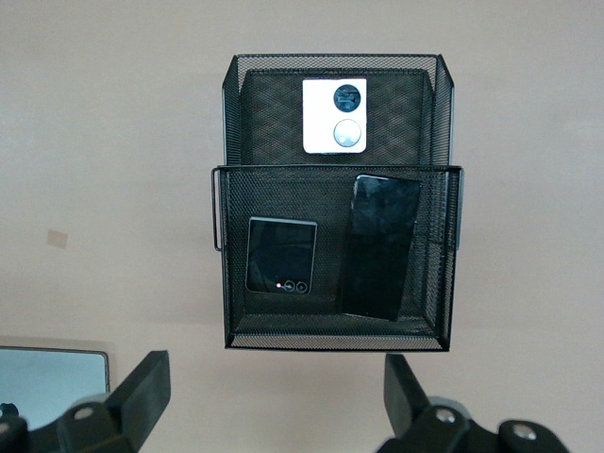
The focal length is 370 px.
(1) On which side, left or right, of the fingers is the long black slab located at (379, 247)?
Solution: right
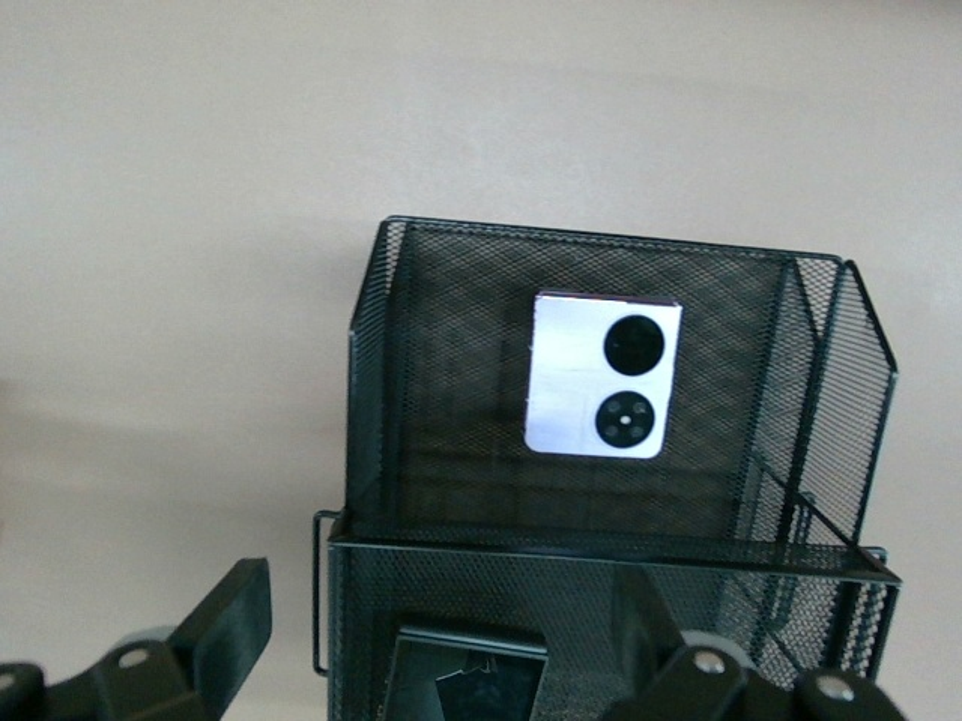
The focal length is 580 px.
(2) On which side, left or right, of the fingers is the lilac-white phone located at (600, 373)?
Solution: right
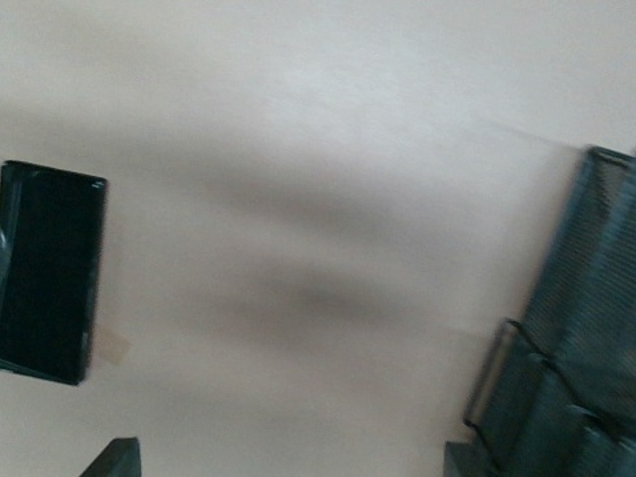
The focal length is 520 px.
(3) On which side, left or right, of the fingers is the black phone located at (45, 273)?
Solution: left
